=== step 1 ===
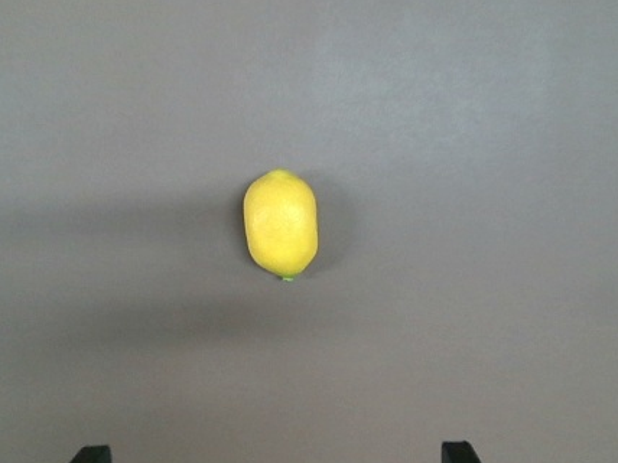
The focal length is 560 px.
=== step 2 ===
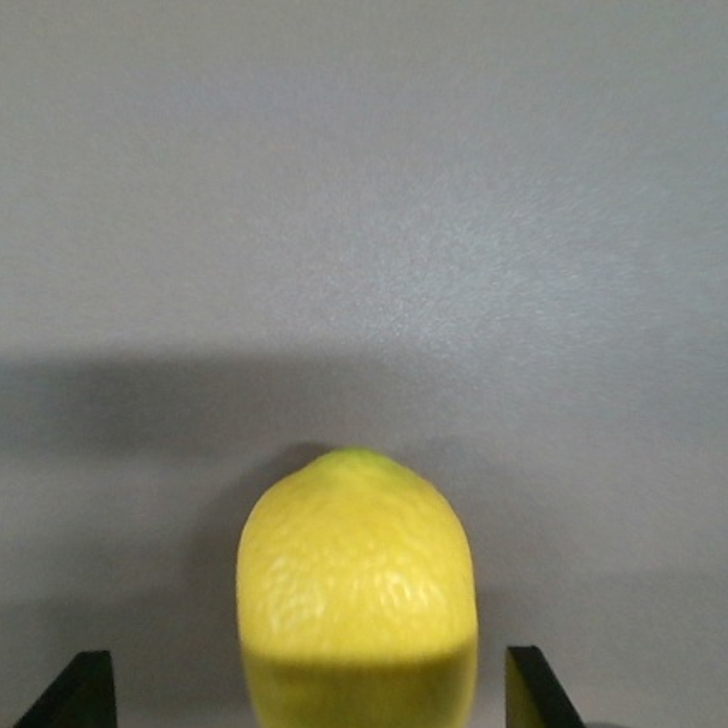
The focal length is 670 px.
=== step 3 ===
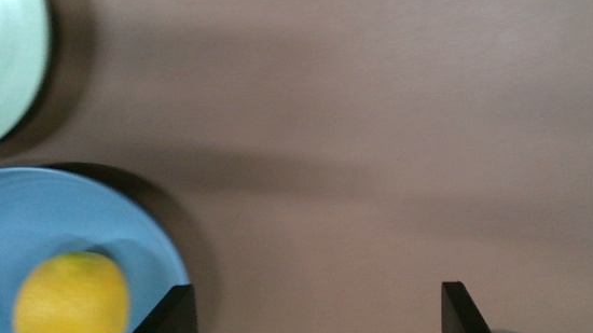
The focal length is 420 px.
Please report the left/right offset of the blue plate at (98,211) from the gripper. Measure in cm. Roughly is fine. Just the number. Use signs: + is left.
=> +17
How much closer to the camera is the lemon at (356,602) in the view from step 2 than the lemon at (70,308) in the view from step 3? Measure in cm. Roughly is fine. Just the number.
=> 13
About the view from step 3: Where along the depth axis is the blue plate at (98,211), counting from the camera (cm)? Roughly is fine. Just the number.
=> 30
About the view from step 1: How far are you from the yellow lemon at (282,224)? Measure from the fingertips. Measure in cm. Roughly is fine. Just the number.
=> 28
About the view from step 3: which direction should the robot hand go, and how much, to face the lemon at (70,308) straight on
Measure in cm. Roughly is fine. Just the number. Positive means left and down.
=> [+17, +6]
